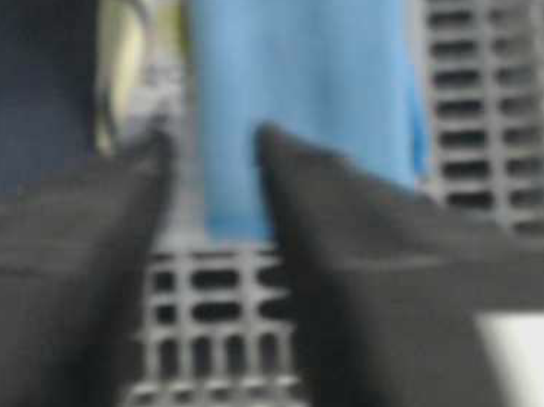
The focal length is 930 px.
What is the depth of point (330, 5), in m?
0.32
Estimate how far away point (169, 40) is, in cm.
37.1
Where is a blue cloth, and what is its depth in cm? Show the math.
Pixel: (298, 5)
Opposite edges: (192, 32), (405, 11)
Apparent span = √((405 − 192)² + (32 − 11)²) = 214 px
Physical span ≈ 7.5 cm
Distance from the camera = focal length × physical span / apparent span = 930 × 7.5 / 214 = 32.6 cm
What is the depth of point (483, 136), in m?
0.43
